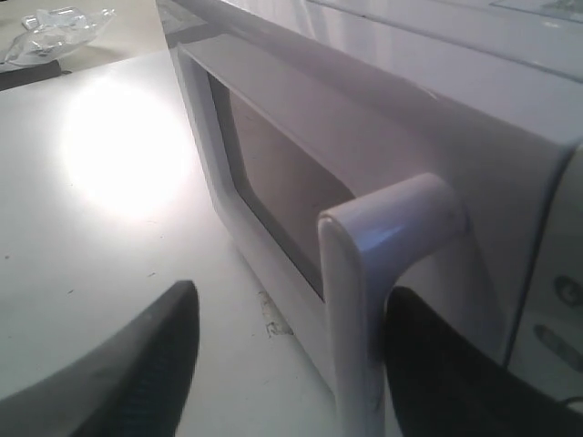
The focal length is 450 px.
1. I'm trying to tell which is farther from the camera, the surface at (x=60, y=207) or the surface at (x=135, y=79). Reply in plain English.
Between the surface at (x=60, y=207) and the surface at (x=135, y=79), the object deeper in the scene is the surface at (x=135, y=79).
2. depth from camera for the surface at (x=105, y=105)
Reply in plain English.
The depth at the surface at (x=105, y=105) is 75.0 cm.
3. camera to the surface at (x=497, y=195) distance pls
Reply in plain English.
Looking through the camera, the surface at (x=497, y=195) is about 10.3 cm away.
4. How far away does the surface at (x=477, y=291) sit from the point where this was shot? Reply in plain English.
From the lens, the surface at (x=477, y=291) is about 12.0 cm away.
5. distance from camera to the surface at (x=426, y=241)? Reply in plain English.
The distance between the lens and the surface at (x=426, y=241) is 11.0 cm.
6. I want to know how far the surface at (x=121, y=38) is from the camera. Reply in plain English.
Along the camera's viewing axis, the surface at (x=121, y=38) is 100.0 cm out.
